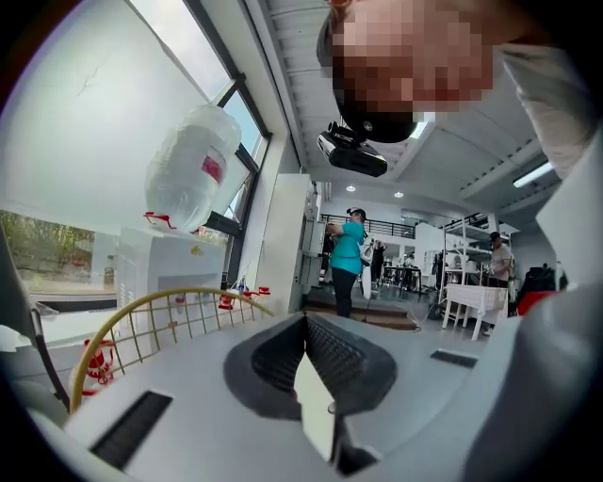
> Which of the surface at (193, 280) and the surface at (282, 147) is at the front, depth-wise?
surface at (193, 280)
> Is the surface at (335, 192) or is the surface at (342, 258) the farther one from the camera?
surface at (335, 192)
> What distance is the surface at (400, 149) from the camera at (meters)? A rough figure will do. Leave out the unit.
1.9
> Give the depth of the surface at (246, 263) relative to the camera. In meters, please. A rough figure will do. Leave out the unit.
1.5
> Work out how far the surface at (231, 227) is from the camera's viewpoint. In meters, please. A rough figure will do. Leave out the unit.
1.4
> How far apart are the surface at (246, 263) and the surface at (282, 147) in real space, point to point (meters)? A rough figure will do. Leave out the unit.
1.6
